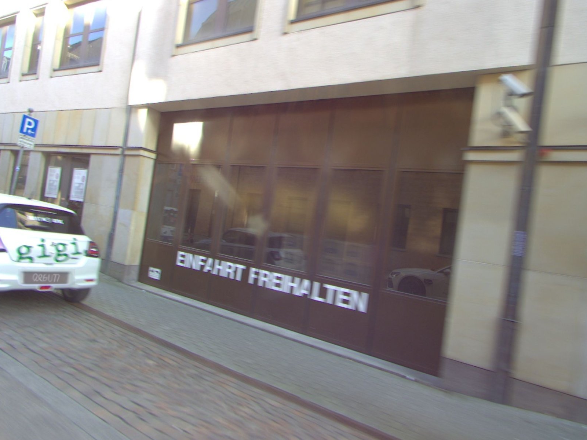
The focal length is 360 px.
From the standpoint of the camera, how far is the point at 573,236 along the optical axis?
4158 mm

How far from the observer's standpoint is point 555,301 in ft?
13.7

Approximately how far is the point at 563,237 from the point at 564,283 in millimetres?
517

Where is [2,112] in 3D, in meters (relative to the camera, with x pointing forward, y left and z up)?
(12.10, 9.50, 3.38)

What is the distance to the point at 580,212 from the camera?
4135 mm

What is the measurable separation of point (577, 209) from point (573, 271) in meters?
0.69

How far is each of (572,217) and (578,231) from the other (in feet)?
0.54

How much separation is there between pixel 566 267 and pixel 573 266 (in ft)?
0.25

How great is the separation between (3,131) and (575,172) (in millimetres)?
15018

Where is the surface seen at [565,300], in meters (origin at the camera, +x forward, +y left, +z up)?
(4.12, -3.15, -0.90)

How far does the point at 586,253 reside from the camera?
160 inches

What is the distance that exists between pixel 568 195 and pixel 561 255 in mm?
678

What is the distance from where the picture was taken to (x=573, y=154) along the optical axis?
4.20 metres

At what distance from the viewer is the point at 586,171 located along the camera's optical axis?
414 centimetres

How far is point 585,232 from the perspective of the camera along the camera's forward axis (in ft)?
13.4

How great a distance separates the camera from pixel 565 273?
415cm

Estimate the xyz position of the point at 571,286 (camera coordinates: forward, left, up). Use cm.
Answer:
(409, -319, -74)

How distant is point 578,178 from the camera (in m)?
4.19
